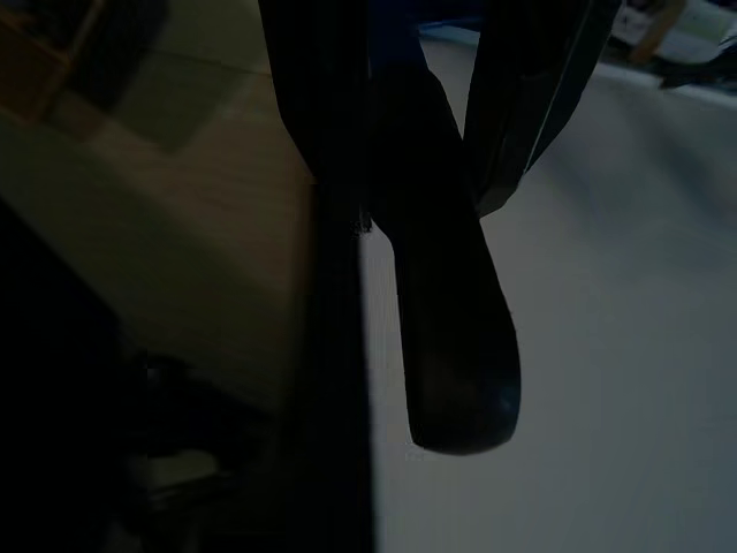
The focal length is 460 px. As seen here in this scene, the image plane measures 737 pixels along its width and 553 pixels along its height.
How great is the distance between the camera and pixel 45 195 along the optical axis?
0.85 metres

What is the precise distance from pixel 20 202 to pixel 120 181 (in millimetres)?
203

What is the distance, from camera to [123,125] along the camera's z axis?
0.78 meters

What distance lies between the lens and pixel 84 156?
2.652ft

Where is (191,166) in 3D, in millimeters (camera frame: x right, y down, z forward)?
(-310, -203, 810)

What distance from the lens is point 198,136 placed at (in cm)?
78.0

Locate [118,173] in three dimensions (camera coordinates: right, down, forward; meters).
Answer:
(-0.448, -0.195, 0.823)

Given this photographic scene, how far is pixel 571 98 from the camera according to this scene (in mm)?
70

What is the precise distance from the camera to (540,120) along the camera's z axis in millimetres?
73

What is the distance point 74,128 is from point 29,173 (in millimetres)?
133

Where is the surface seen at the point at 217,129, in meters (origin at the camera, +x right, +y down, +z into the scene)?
(-0.252, -0.255, 0.771)

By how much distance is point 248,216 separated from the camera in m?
0.86

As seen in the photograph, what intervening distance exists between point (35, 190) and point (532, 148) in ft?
3.30

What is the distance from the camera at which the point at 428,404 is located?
0.200 ft

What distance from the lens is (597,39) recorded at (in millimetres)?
62
